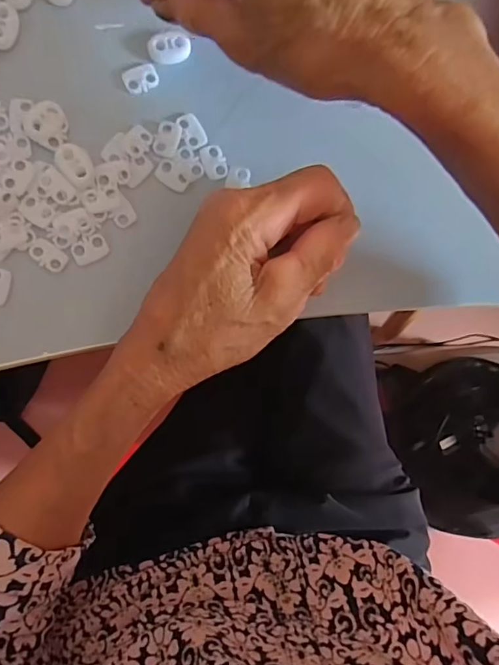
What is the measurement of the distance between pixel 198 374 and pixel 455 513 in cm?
64.2

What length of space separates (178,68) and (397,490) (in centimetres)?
36.1

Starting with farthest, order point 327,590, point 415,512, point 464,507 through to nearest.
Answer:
1. point 464,507
2. point 415,512
3. point 327,590

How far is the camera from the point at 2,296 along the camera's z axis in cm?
25.2

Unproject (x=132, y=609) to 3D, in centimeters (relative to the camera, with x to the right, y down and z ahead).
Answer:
(-7.8, 18.4, 32.4)

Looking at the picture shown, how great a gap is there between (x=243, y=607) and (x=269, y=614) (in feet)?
0.057

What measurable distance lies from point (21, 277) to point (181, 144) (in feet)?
0.356

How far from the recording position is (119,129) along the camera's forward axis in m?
0.277

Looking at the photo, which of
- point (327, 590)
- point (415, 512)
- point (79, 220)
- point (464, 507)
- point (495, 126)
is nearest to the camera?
point (495, 126)

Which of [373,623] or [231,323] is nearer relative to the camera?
[231,323]

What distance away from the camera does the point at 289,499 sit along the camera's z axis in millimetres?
401

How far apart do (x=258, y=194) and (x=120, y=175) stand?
0.089m

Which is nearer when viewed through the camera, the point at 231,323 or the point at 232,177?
the point at 231,323

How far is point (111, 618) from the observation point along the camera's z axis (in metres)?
0.323

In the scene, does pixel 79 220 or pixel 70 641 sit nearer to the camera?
pixel 79 220

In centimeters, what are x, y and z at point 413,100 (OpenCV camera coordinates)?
(6.1, -8.6, 20.8)

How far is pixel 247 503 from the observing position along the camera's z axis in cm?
39.5

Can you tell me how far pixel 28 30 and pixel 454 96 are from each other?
0.210m

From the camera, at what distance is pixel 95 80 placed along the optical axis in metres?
0.279

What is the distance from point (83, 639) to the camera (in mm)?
313

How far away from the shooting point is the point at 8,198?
0.257 metres

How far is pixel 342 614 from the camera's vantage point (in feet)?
1.059

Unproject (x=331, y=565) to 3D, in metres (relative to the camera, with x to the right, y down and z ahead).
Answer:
(0.058, 0.163, 0.352)
